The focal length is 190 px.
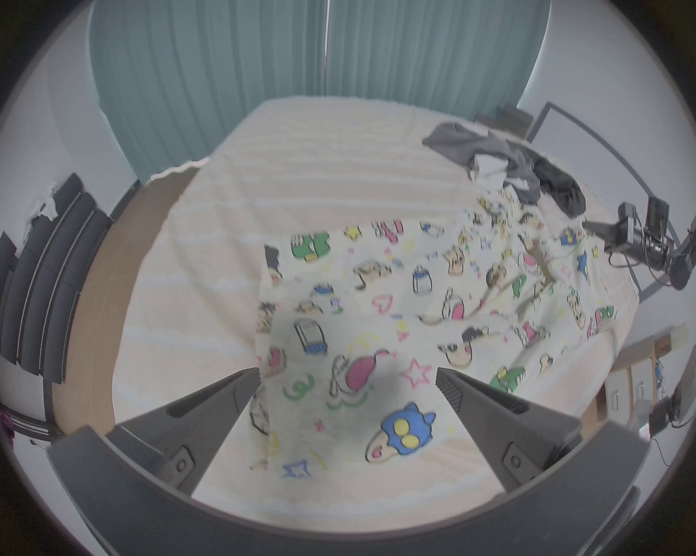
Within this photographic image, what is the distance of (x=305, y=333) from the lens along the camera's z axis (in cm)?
16.4

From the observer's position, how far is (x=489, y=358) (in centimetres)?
15.7

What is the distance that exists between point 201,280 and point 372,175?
0.340 m

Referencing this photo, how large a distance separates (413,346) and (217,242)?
0.281 metres

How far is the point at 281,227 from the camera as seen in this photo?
0.256m

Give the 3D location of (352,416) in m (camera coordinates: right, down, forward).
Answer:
(0.004, 0.103, 0.122)

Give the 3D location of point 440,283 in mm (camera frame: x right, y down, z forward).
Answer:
(113, 7, 215)

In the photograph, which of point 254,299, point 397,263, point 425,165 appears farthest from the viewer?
point 425,165

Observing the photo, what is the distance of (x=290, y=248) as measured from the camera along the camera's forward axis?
231 mm

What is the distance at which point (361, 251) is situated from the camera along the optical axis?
0.240 metres

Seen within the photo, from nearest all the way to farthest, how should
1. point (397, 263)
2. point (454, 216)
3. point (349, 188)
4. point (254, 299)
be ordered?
point (254, 299), point (397, 263), point (454, 216), point (349, 188)

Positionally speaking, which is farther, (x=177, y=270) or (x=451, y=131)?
(x=451, y=131)

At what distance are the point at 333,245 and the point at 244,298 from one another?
4.93 inches

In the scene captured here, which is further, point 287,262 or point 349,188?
point 349,188

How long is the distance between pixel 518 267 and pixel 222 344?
1.380 feet

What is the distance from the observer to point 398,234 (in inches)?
10.15

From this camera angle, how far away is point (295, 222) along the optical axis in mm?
262

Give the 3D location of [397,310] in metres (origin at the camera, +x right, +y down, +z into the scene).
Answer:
(0.053, 0.034, 0.194)

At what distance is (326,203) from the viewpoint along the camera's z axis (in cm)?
28.6

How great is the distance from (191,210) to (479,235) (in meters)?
0.499

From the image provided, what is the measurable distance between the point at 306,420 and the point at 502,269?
0.308 m

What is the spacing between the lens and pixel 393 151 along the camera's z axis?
1.341 ft

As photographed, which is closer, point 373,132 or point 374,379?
point 374,379
